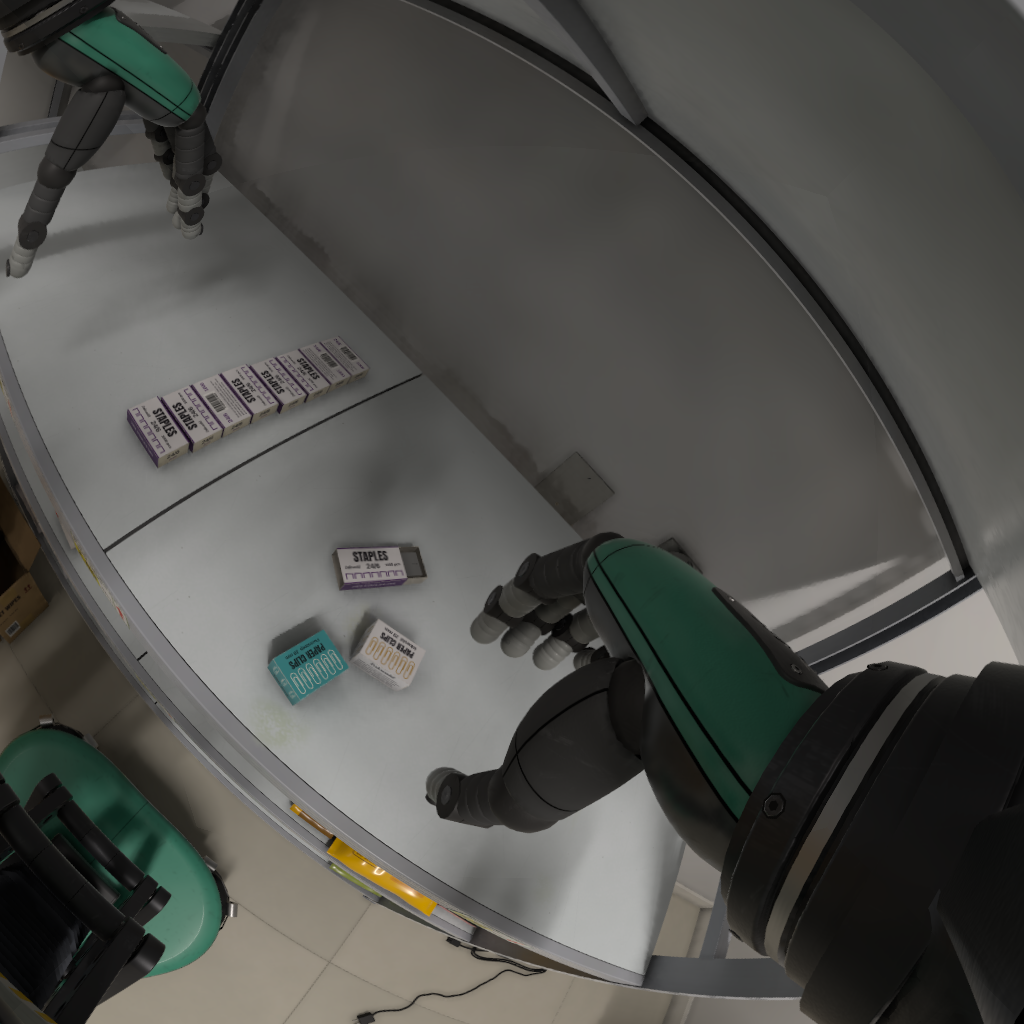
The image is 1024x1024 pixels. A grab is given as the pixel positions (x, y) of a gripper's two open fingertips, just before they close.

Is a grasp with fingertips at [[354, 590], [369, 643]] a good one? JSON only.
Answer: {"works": false, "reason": "finger_hits_object"}

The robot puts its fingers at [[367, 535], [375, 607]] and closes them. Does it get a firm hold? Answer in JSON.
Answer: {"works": true}

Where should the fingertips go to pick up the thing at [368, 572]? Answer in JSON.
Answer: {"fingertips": [[372, 543], [387, 597]]}

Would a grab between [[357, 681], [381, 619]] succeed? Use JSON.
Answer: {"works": true}

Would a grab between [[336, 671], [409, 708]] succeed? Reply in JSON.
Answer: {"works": false, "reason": "slips"}

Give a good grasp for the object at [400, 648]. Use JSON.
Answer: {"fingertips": [[379, 616], [389, 702]]}

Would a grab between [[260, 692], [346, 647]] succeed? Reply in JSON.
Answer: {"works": true}

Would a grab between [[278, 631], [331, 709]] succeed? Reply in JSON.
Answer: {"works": true}

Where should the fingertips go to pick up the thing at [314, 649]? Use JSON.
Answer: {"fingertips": [[285, 640], [325, 700]]}

